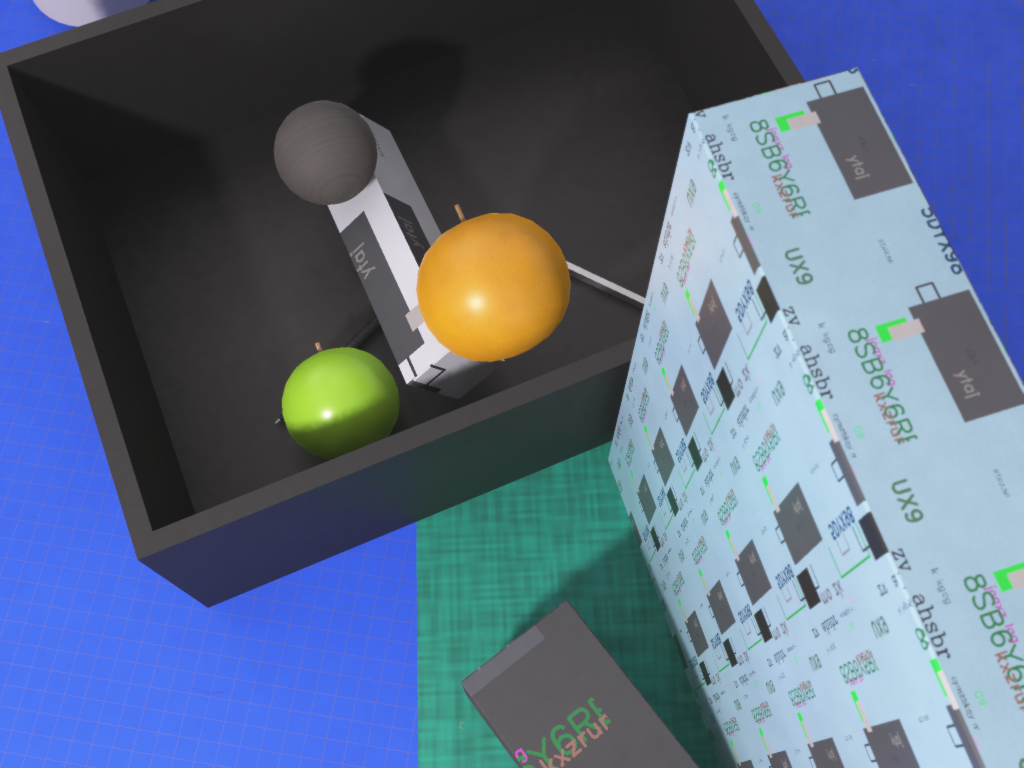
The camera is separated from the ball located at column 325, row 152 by 58.8 cm.
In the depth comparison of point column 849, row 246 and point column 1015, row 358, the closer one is point column 849, row 246.
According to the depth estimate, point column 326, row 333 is 66.7 cm from the camera.
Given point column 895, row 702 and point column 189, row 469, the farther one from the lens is point column 189, row 469.
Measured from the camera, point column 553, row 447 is 60.7 cm away.
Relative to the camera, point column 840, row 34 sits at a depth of 74.8 cm.
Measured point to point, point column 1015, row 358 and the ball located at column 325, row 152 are 42.0 cm apart.
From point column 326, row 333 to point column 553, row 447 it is 16.1 cm.
